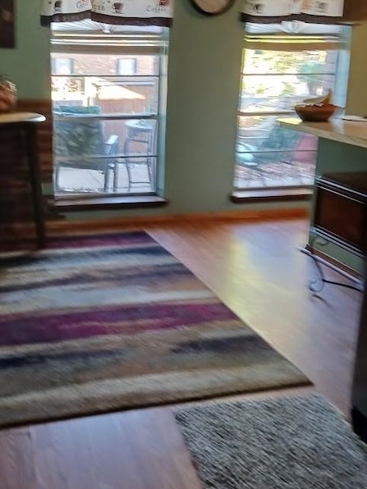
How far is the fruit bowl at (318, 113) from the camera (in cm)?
314.6
